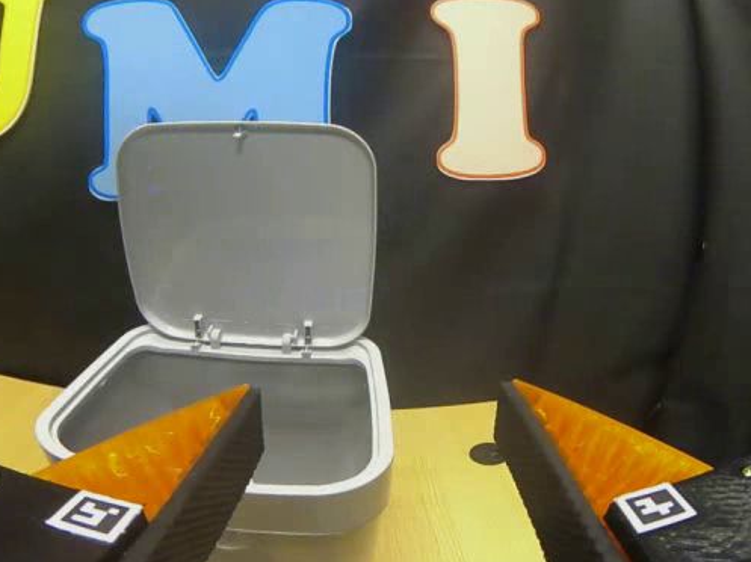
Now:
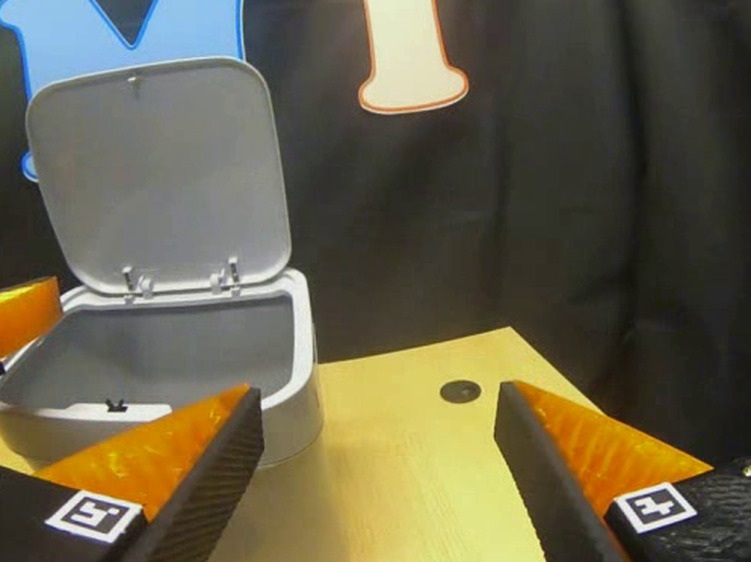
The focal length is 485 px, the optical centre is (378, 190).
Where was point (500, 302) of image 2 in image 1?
[541, 371]
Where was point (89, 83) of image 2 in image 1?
[194, 130]
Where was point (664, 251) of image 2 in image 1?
[703, 336]
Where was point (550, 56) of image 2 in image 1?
[627, 135]
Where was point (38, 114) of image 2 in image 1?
[133, 146]
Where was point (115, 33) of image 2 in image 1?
[203, 62]
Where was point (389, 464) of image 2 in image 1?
[411, 519]
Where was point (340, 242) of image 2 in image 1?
[397, 299]
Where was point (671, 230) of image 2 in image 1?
[714, 316]
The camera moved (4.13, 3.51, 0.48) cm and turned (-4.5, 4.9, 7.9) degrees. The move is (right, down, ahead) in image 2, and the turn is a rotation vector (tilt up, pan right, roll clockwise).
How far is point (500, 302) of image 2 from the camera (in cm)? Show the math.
Same point in image 1: (541, 371)
Lens distortion: too large to triangulate
Depth ≈ 77.6 cm
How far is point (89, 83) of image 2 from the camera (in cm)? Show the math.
Same point in image 1: (194, 130)
Lens distortion: too large to triangulate
Depth ≈ 29.8 cm
